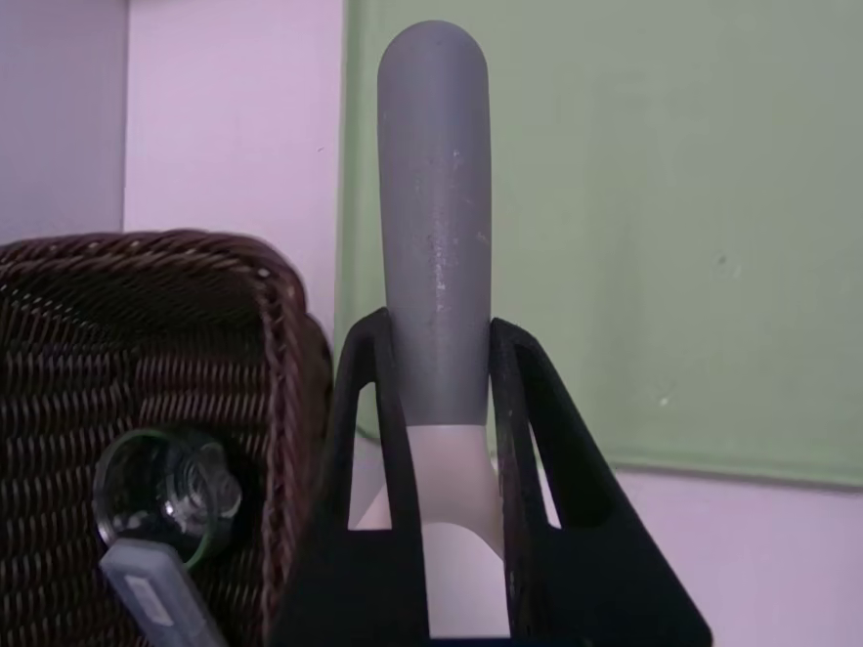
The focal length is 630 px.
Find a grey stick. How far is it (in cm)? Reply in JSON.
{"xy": [433, 69], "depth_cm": 16.3}
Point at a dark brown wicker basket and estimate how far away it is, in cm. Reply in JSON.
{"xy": [125, 330], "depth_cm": 37.2}
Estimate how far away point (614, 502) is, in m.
0.111
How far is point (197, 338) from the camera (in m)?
0.366
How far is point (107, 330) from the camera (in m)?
0.364
